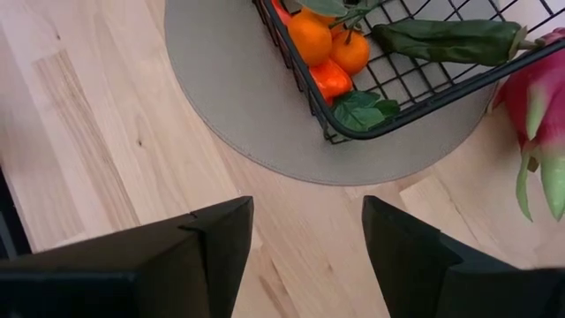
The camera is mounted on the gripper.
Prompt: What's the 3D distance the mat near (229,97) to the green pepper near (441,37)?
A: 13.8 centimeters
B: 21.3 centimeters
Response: B

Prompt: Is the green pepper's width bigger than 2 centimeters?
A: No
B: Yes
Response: B

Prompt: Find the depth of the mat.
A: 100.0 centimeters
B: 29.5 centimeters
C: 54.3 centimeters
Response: B

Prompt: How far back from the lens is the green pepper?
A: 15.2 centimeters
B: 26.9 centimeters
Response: B

